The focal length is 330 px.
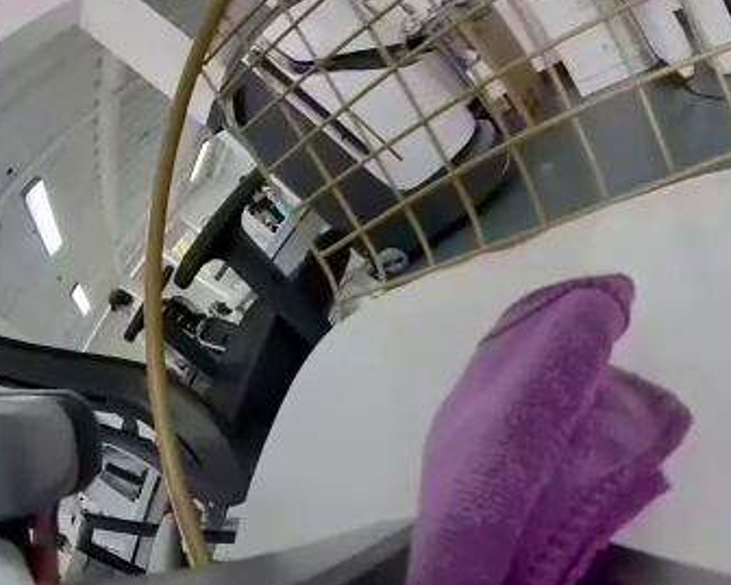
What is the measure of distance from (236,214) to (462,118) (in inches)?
38.67

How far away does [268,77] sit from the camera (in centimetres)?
107.5

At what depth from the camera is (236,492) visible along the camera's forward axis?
19.98 inches

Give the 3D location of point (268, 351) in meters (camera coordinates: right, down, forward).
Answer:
(-0.163, 0.093, 0.554)

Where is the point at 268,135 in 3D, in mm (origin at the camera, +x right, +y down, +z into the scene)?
(-371, -577, 1233)

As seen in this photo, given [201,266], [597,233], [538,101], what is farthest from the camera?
[538,101]

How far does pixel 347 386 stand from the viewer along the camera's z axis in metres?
0.195

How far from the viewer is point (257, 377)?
533mm

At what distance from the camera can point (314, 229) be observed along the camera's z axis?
1.890 m

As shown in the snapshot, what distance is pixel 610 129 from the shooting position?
0.938 meters

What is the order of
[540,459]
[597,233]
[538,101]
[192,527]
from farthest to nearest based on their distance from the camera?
[538,101] > [192,527] > [597,233] > [540,459]

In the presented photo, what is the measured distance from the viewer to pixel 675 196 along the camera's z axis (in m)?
0.109

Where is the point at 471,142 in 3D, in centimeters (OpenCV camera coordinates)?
(35.9, -56.7, 115.3)

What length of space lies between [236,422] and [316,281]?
28.4 centimetres

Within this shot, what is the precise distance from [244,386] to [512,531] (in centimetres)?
54.5

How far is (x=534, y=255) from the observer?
0.159 meters

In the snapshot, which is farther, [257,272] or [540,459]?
[257,272]

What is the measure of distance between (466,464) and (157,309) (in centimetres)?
26.3

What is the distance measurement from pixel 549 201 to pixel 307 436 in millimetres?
1044

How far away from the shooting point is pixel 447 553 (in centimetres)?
5.4

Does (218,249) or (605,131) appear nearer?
(218,249)

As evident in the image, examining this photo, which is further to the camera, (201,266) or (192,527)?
(201,266)

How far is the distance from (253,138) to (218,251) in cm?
94.1
